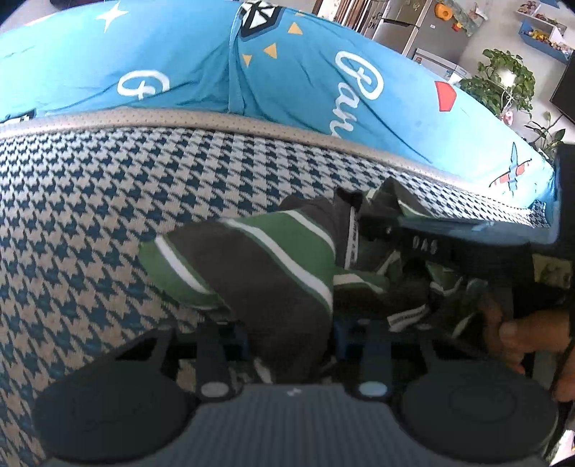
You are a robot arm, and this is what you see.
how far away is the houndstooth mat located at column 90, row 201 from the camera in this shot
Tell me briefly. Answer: Roughly 0.181 meters from the viewpoint.
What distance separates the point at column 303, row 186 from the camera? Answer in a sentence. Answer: The point at column 303, row 186 sits about 0.271 meters away.
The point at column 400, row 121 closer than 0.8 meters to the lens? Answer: Yep
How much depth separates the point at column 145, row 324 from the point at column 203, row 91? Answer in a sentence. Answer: I'd say 0.138 meters.
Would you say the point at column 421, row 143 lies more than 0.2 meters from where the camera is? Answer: Yep
